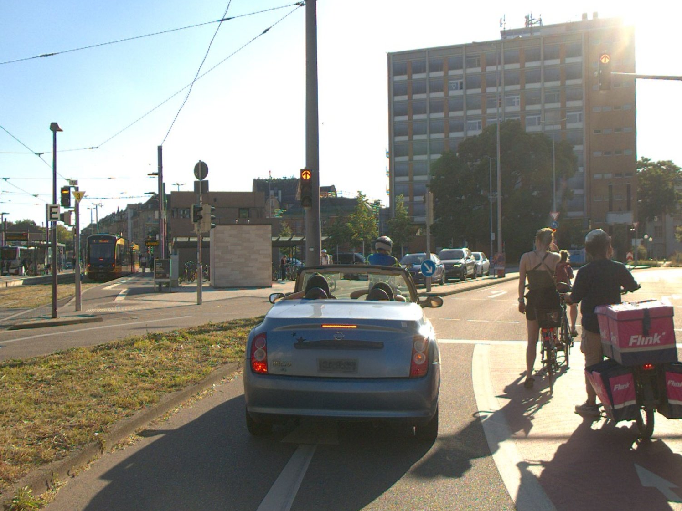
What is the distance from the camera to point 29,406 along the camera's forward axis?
6686 mm

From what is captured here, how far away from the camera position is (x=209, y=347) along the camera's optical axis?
35.2ft

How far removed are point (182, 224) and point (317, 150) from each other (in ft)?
155

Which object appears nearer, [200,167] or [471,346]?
[471,346]

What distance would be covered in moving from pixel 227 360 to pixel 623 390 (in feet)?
17.3

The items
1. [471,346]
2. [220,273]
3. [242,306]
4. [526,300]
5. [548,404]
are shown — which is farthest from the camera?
[220,273]

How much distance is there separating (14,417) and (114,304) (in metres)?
18.8

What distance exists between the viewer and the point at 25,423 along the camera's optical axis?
620 centimetres

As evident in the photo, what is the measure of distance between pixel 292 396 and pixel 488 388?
3532mm

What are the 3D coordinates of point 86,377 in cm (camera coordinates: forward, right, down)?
(836, -289, 132)

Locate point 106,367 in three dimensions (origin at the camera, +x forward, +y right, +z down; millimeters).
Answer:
(8902, -2847, 1291)

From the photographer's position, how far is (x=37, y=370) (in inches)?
332

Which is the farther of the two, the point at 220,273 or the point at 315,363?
the point at 220,273

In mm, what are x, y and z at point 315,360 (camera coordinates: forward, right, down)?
(5773, -204, 784)

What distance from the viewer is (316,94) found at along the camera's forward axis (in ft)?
54.0

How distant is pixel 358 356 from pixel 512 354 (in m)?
6.31

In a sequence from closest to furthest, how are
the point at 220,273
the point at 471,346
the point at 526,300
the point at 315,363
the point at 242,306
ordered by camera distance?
1. the point at 315,363
2. the point at 526,300
3. the point at 471,346
4. the point at 242,306
5. the point at 220,273

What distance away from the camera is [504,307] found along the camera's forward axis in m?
20.9

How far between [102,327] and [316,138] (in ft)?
20.4

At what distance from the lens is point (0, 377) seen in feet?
27.0

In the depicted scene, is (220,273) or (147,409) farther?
(220,273)

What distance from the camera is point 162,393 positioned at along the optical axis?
7.40m

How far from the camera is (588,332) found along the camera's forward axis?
23.8ft
